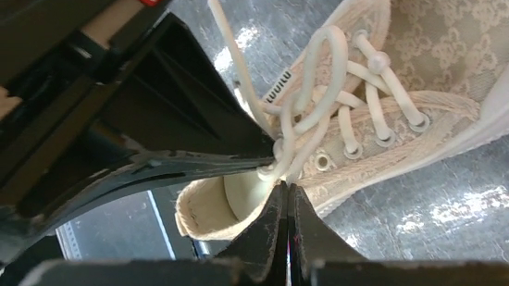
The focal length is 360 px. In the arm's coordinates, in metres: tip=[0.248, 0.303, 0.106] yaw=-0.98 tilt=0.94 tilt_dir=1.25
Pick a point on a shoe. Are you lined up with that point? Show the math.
Shoe: pixel (461, 41)
Going straight down, the gripper lands at: (331, 179)
Gap right in the image ≈ 0.048 m
Gap up in the image ≈ 0.062 m
Image right, in the arm's axes = (cos(yaw), sin(yaw)) = (cos(-0.98), sin(-0.98)) = (0.557, -0.830)
Image up, in the arm's axes = (-sin(yaw), cos(yaw)) = (0.830, 0.557)
Move = gap right × image right + gap up × image up = 0.048 × (0.557, -0.830) + 0.062 × (0.830, 0.557) = (0.078, -0.005) m
New position = tip + move = (0.248, 0.303) + (0.078, -0.005) = (0.326, 0.298) m
Length of the move = √(0.078² + (-0.005)²) = 0.078 m
Lined up (within 0.02 m)? 0.078 ≥ 0.02, so no
